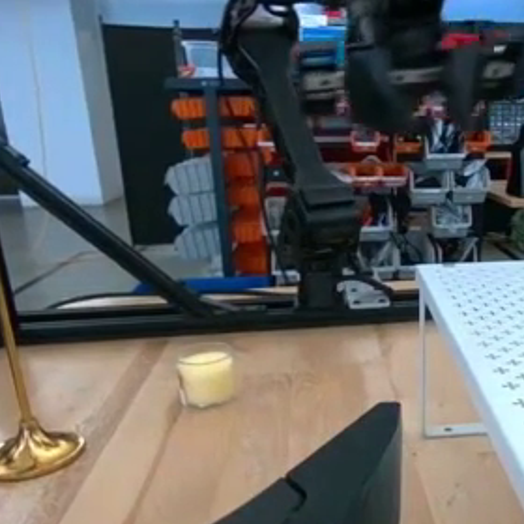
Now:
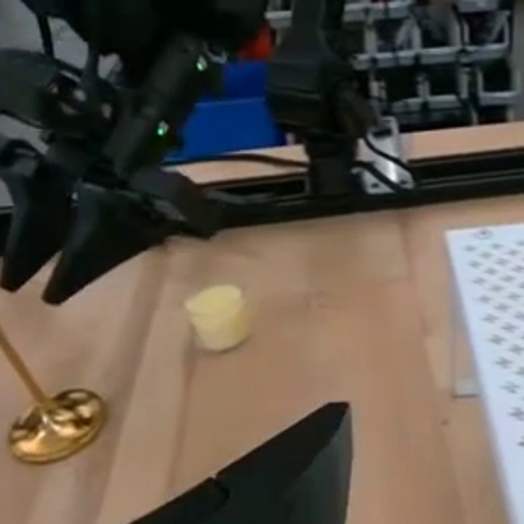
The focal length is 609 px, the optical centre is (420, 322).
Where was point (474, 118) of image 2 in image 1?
hidden
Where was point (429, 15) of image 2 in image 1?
[408, 241]
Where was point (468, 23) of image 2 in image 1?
[442, 246]
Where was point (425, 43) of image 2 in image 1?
[403, 262]
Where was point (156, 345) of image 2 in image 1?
[141, 403]
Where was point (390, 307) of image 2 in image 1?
[366, 382]
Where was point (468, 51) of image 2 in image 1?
hidden
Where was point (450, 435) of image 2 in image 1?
[419, 463]
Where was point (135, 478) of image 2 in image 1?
[106, 491]
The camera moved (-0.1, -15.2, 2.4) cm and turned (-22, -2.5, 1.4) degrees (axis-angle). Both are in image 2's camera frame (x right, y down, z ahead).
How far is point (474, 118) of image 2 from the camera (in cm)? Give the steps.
Match in image 1: hidden, so can't triangulate
Depth by eye ≈ 235.8 cm
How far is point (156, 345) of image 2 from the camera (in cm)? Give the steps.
Match in image 1: (141, 403)
Lens distortion: small
Corrected for the turn = (141, 403) rotated by (22, 2.5, -1.4) degrees = (166, 173)
Shift in y = 173 - 345 = -172 px
Pixels from centre = 173 - 322 = -149 px
Depth = (focal length × move down - pixels from centre × move ahead) / shift = (609 × (-15.2) - (-149) × 2.4) / (-172) = (-9256.8 - (-357.6)) / (-172) = -8899.2 / (-172) = 51.7 cm
